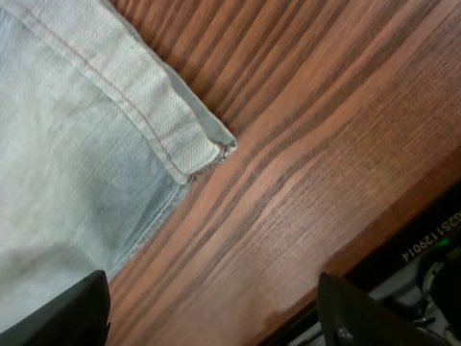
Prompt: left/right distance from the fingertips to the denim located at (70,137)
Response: 8.3 centimeters left

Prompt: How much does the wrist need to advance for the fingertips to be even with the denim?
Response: 9.1 centimeters

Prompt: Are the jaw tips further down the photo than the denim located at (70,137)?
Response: yes

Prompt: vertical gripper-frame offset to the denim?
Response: 1.7 centimeters up

